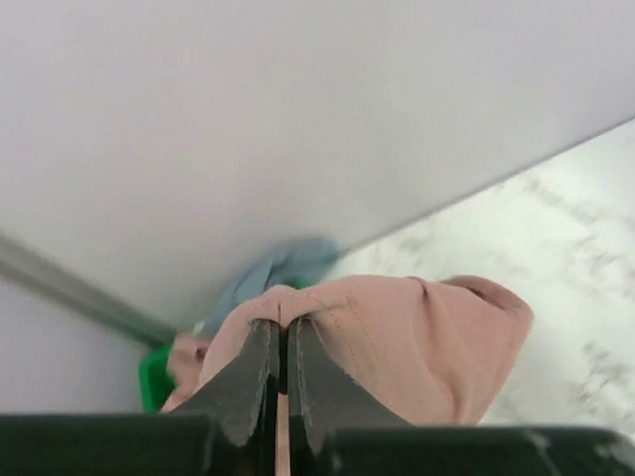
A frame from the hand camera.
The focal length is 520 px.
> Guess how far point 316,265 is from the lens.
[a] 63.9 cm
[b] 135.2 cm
[a]
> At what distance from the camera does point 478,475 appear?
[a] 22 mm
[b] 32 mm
[b]
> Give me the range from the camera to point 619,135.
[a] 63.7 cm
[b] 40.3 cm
[a]
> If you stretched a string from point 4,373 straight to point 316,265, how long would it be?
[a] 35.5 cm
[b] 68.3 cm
[a]
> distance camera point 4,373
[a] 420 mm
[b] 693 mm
[a]
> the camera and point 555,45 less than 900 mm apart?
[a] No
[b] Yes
[b]
